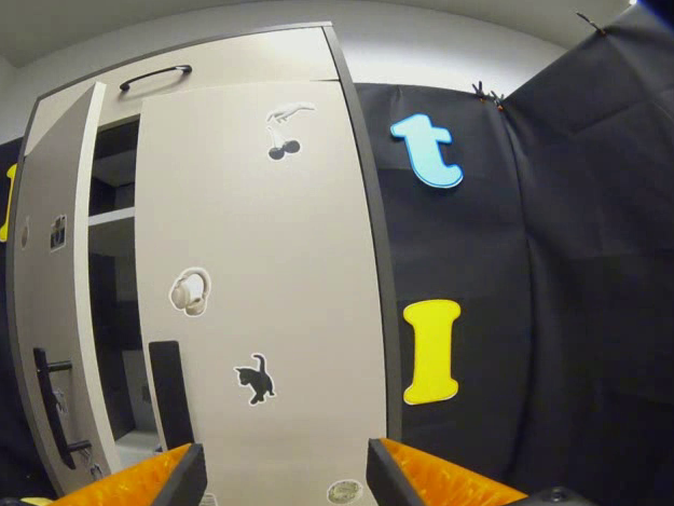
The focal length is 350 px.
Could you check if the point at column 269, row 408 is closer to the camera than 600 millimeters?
yes
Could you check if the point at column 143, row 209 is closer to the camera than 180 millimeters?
no
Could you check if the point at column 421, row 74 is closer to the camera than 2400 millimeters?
yes
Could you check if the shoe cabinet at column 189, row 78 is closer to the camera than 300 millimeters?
no
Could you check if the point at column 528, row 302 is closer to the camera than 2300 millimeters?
yes
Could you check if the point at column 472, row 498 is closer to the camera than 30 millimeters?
no
